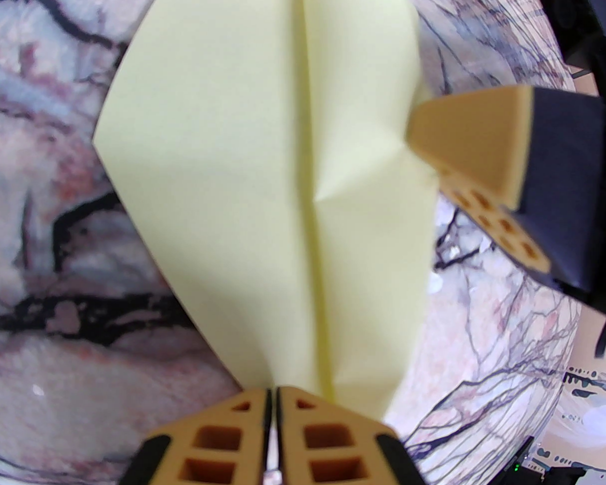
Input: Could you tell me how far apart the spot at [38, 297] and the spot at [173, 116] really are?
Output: 5.6 cm
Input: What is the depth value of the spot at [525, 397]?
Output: 25.6 cm
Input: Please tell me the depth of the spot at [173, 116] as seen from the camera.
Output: 7.3 cm
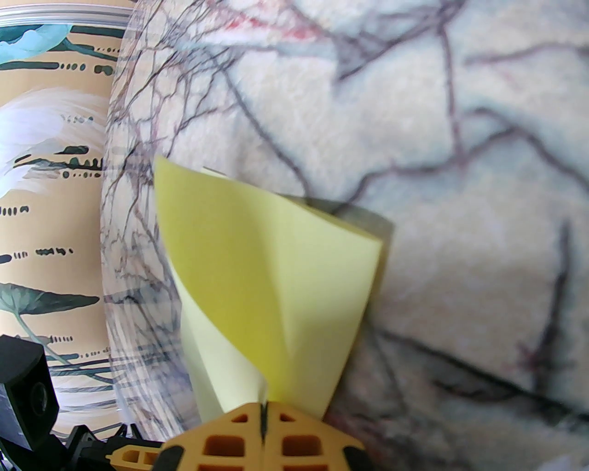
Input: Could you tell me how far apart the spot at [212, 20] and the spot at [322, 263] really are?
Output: 14.0 cm
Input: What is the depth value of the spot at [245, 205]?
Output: 10.6 cm
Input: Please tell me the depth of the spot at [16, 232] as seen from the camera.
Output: 42.6 cm
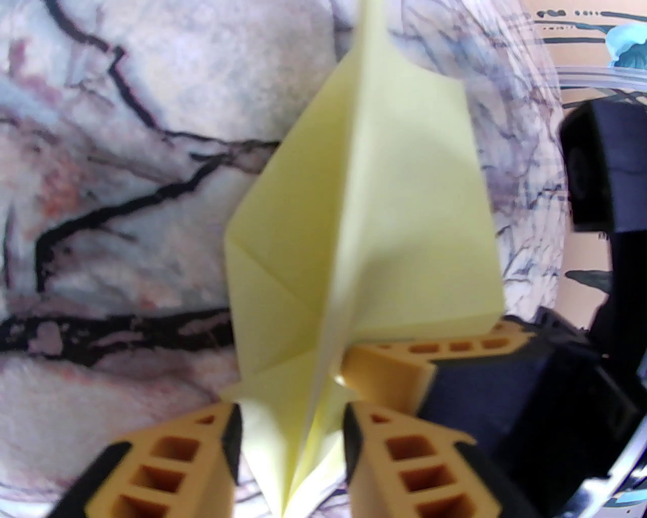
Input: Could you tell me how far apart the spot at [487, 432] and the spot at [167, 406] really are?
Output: 9.0 cm
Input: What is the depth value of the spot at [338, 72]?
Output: 10.0 cm
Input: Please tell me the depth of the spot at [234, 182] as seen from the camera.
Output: 8.5 cm
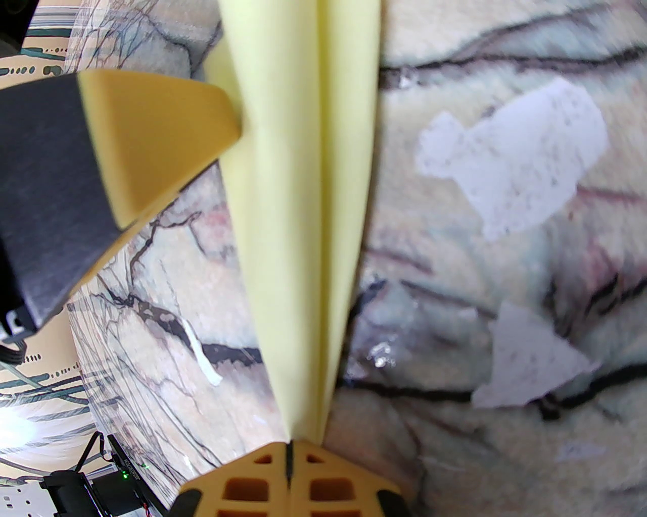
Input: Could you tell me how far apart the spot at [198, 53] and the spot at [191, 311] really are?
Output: 9.7 cm
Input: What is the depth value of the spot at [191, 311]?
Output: 12.5 cm
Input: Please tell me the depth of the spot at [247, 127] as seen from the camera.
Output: 7.8 cm
